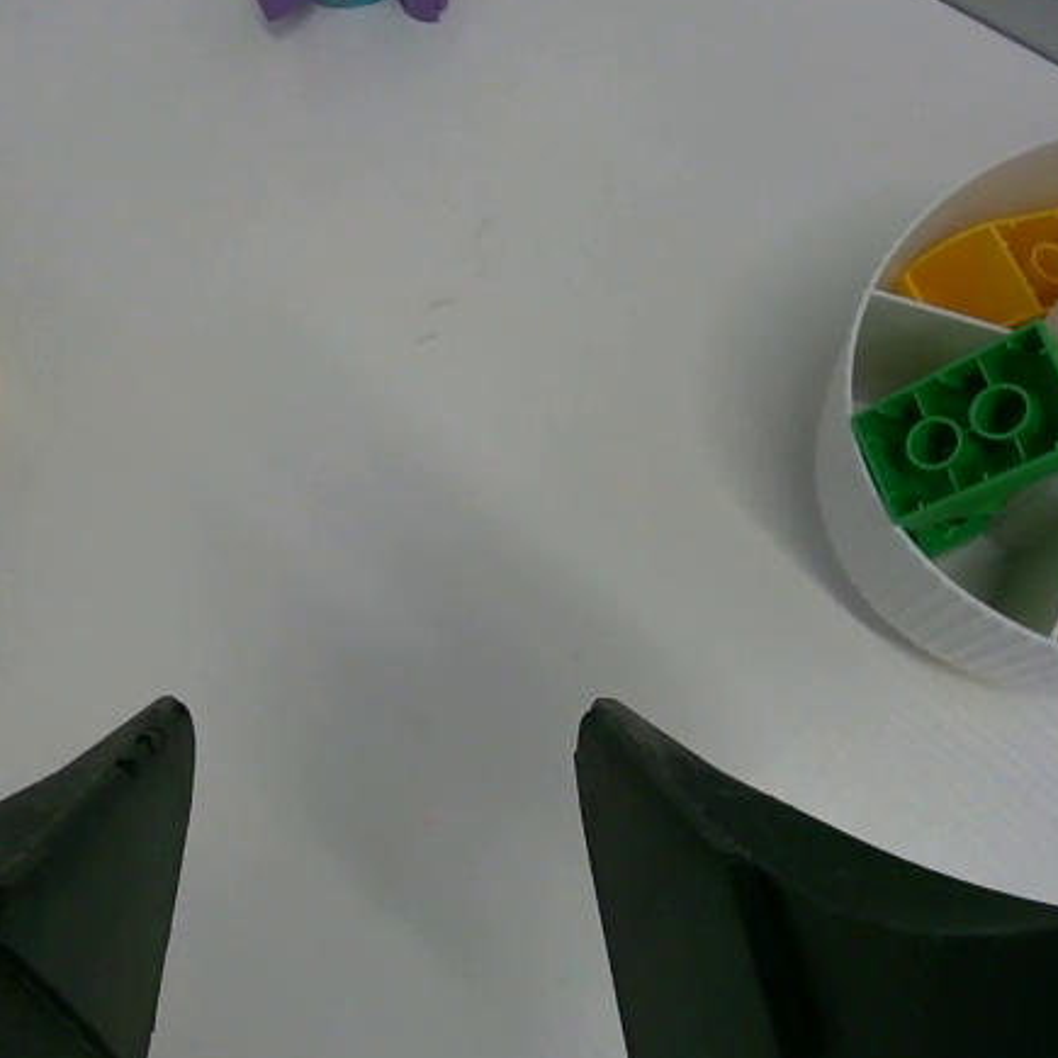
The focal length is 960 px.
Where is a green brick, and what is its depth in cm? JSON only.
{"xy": [998, 421], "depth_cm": 22.8}
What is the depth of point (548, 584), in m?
0.358
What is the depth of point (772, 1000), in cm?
7.4
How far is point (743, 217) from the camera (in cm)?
37.1
